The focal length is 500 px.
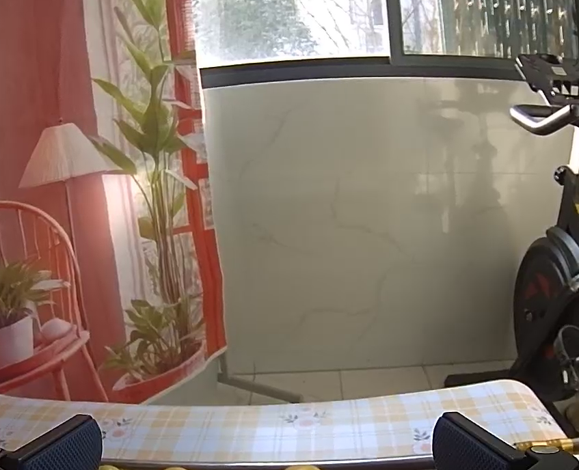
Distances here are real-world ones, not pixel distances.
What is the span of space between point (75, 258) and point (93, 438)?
41.16 inches

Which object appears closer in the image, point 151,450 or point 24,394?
point 151,450

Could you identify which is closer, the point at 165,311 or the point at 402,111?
the point at 165,311

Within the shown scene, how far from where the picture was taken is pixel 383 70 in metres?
1.563

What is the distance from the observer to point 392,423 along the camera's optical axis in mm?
653

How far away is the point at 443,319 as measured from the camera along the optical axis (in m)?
1.681

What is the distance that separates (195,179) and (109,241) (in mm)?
340

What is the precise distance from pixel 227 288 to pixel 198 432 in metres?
0.990

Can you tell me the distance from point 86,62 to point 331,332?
1.135 meters

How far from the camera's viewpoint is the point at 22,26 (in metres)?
0.893

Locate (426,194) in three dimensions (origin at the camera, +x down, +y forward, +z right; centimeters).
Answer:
(-13.6, 160.3, 44.0)

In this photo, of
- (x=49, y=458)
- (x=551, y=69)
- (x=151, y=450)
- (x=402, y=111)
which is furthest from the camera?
(x=402, y=111)

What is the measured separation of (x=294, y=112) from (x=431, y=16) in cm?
62.1

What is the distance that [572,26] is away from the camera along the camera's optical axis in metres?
1.566

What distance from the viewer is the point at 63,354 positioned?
40.96 inches

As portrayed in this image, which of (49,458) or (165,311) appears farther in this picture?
(165,311)

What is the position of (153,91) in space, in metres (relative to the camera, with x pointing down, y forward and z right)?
(-0.373, 1.239, -0.340)

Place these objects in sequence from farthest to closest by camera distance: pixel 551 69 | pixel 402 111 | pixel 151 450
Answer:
pixel 402 111 → pixel 551 69 → pixel 151 450

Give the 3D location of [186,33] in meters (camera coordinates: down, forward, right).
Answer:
(-0.567, 1.330, -0.277)

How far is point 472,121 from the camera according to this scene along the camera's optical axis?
1.560 m

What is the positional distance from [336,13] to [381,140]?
46.2 centimetres

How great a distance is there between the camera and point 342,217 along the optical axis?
161.6 centimetres

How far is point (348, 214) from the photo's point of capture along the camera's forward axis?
5.293ft
